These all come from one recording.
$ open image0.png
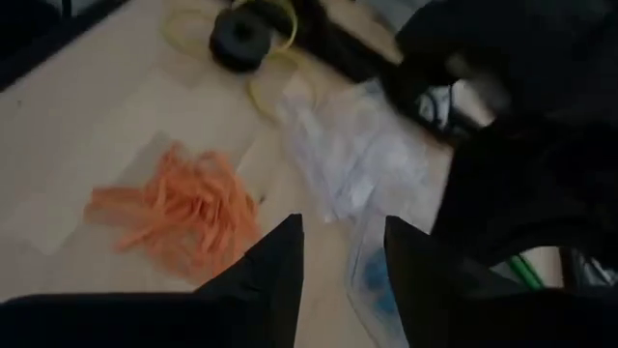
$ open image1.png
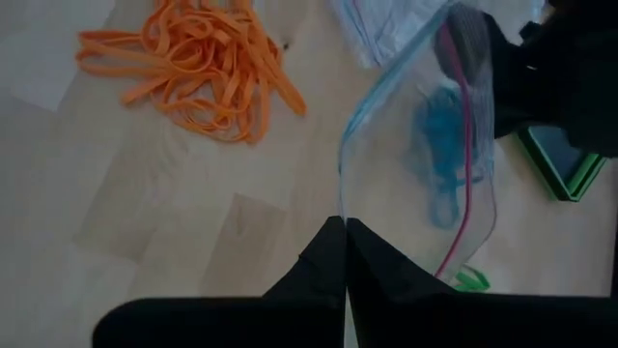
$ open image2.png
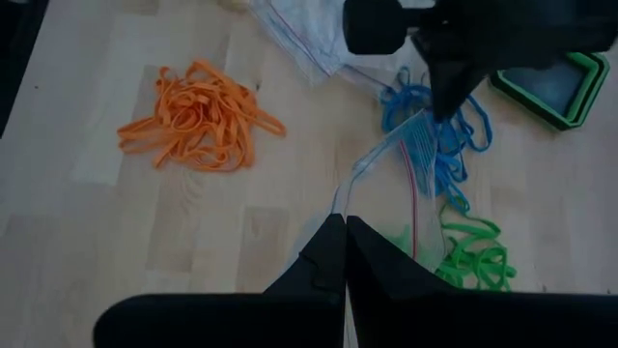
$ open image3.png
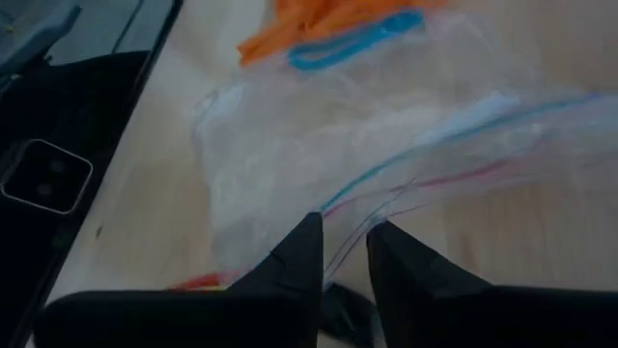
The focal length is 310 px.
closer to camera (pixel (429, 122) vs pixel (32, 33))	Pixel (429, 122).
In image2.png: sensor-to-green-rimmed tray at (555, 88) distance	14.8 inches.
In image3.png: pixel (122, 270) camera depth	7.4 inches.
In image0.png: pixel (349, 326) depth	12.2 inches.
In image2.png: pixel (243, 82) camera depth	13.6 inches.
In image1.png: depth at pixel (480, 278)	12.4 inches.
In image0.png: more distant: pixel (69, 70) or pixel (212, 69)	Pixel (212, 69).
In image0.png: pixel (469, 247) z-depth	5.8 inches.
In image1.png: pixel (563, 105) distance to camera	7.8 inches.
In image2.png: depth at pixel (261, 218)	12.2 inches.
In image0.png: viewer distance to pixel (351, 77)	18.0 inches.
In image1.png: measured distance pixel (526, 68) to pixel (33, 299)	13.8 inches.
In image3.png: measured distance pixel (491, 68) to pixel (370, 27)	2.9 inches.
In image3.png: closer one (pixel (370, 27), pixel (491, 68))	Pixel (491, 68).
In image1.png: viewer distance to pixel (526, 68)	8.3 inches.
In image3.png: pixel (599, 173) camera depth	4.3 inches.
